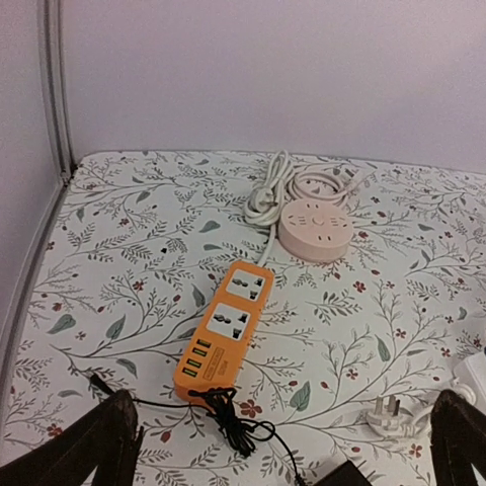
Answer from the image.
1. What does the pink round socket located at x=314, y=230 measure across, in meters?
0.093 meters
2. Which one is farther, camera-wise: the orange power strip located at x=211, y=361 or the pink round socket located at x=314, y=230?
the pink round socket
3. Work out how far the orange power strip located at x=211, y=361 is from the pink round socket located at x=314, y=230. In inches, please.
8.8 inches
